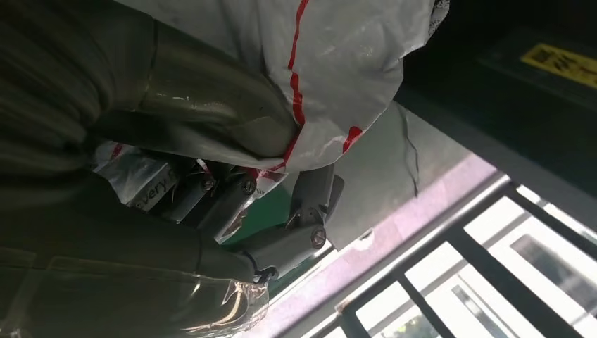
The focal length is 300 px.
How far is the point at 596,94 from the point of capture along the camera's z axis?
0.189 meters

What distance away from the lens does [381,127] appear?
1.542 ft
